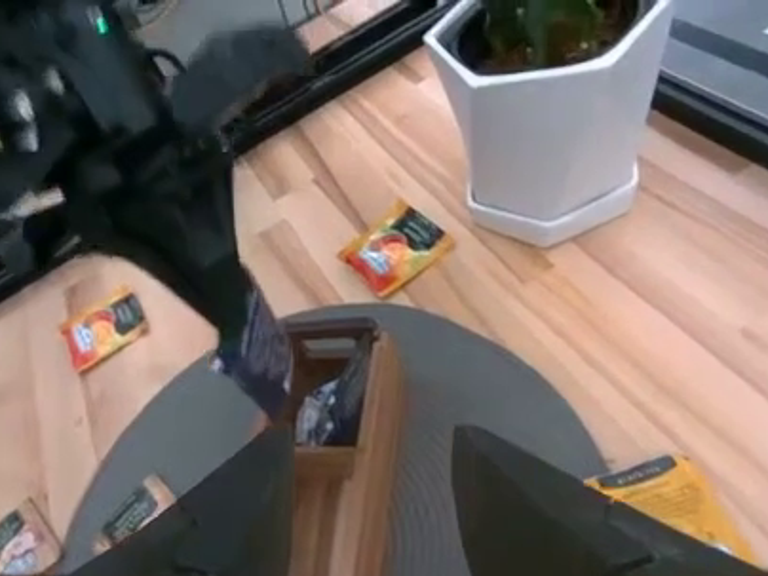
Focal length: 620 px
Q: Nudging the packet at (403,246) sideways with fingers on its left side in the camera's view: away from the gripper or toward the gripper?
A: away from the gripper
Q: Which image half, right or left, should the arm drop a lid in so it is on the other side from the part of the white pot at (550,122)?
A: left
